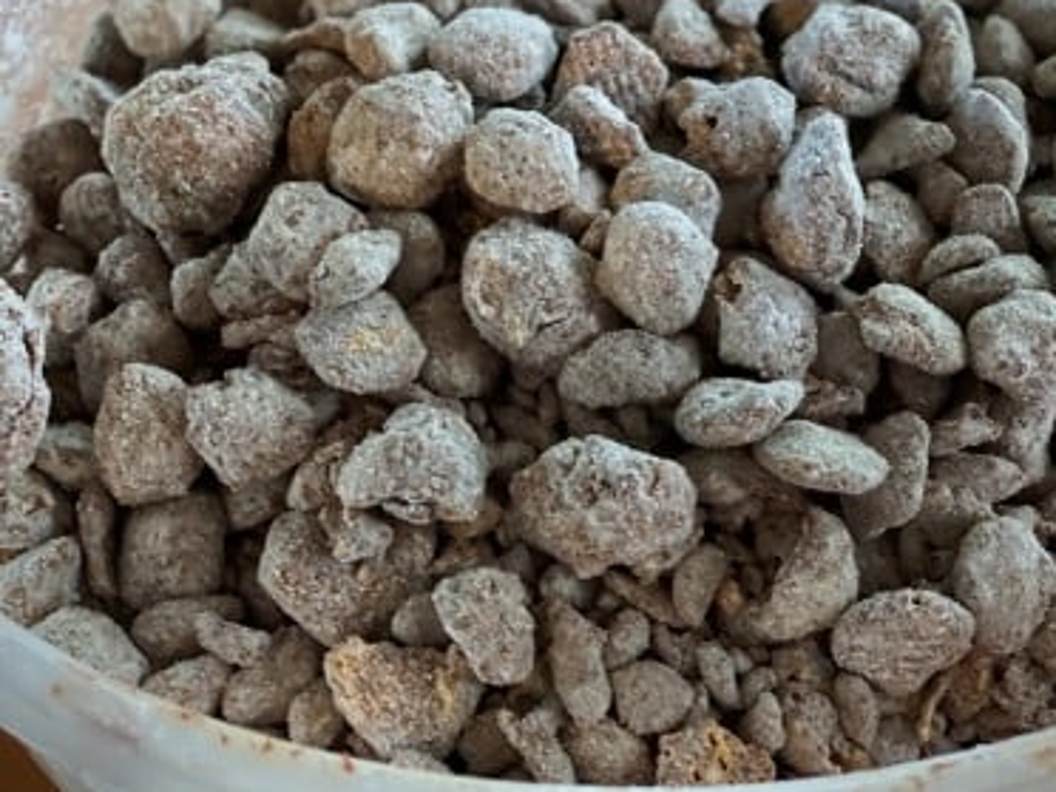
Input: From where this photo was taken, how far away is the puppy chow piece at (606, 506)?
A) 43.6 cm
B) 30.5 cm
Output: A) 43.6 cm
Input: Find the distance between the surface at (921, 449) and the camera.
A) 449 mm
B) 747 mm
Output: A) 449 mm
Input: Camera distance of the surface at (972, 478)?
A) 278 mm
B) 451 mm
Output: B) 451 mm
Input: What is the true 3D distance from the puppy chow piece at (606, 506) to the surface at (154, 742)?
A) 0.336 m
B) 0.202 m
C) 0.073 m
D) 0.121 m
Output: C) 0.073 m
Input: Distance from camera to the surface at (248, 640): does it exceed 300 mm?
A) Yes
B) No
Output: A) Yes
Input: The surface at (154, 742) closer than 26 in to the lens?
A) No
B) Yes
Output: B) Yes
